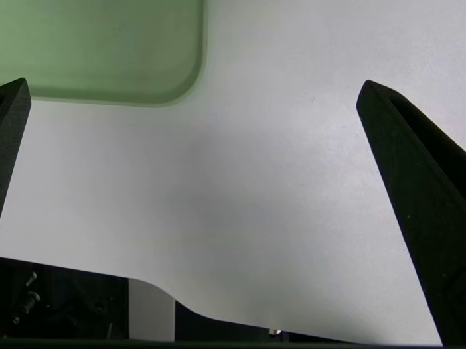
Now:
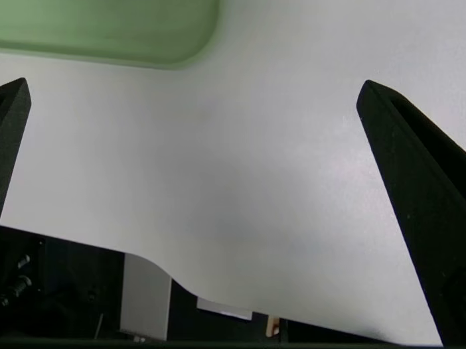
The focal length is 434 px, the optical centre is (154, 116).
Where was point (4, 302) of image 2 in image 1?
[15, 320]
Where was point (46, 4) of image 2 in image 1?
[33, 49]
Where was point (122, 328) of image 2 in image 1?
[131, 338]
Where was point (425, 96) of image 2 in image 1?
hidden
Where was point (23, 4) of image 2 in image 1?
[11, 49]
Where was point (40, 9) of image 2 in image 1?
[29, 53]
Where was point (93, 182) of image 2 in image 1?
[93, 215]
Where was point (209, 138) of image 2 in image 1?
[202, 169]
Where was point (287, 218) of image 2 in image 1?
[281, 240]
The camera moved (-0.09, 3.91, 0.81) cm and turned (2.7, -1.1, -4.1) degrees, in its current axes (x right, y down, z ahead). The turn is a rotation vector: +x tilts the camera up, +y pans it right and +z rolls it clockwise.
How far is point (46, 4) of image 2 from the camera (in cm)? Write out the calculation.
Match in image 1: (33, 49)
Lens distortion: small
With the camera's turn undone = (33, 49) rotated by (-2.7, 1.1, 4.1) degrees = (47, 62)
Parallax in y = 62 - 4 = 58 px
Pixels from centre = 62 - 116 = -54 px
Depth = (focal length * move down - pixels from centre * move ahead) / parallax = (434 * 3.91 - (-54) * 0.81) / 58 = (1696.94 - (-43.74)) / 58 = 1740.68 / 58 = 30.0 cm
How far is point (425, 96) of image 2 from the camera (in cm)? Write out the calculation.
Match in image 1: hidden, so can't triangulate
Depth by eye ≈ 25.4 cm
